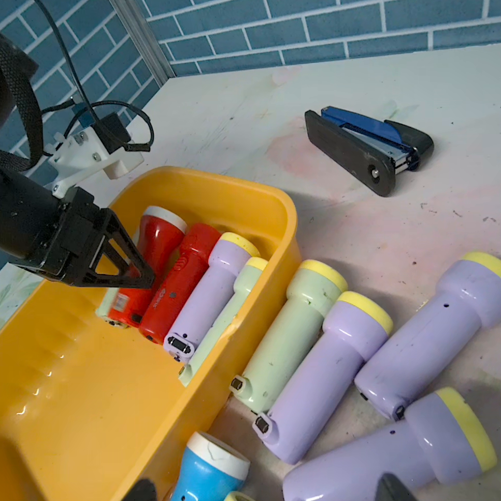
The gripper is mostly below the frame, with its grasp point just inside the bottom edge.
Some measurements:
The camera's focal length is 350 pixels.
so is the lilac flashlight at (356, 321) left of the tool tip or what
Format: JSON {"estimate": false}
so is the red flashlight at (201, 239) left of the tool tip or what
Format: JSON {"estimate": true}
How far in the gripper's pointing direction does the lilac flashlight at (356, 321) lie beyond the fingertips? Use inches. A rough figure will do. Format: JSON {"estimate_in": 6}
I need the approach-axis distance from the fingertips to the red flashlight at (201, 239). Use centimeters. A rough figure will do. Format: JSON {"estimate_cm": 28}
